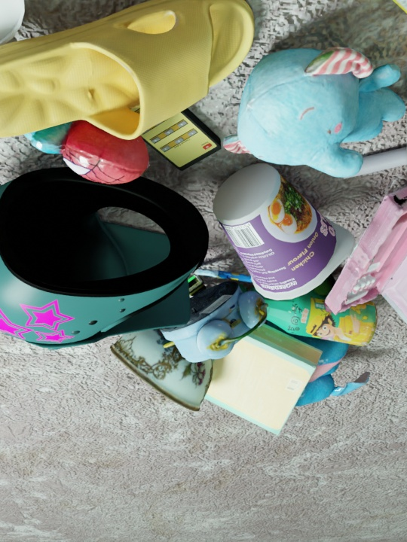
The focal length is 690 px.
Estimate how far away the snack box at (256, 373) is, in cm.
104.0
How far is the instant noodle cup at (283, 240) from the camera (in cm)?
77.9
